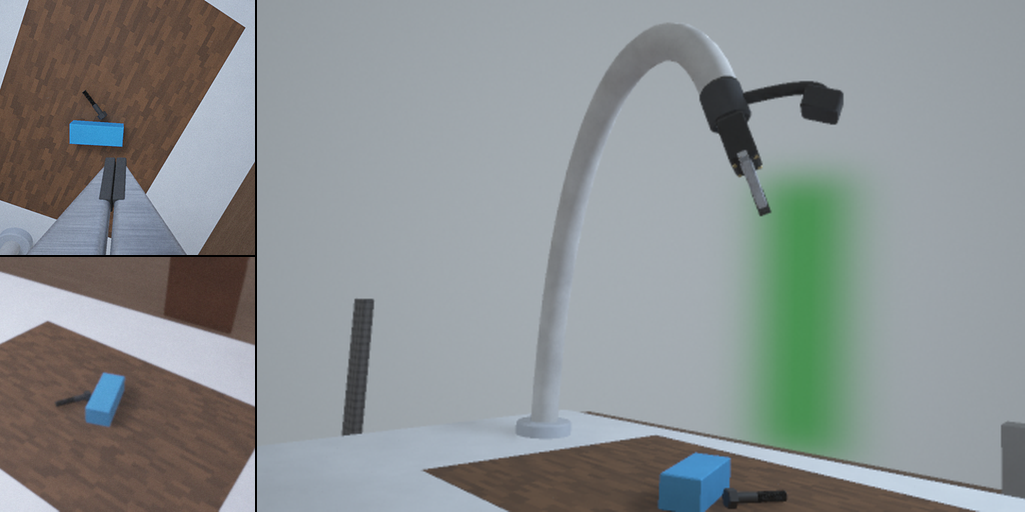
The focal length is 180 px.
In camera coordinates, point (76,141) has a depth of 39.1cm.
In camera coordinates, point (191,223) has a depth of 51.6cm.
In camera coordinates, the bolt @ (95,106) has a depth of 39.4cm.
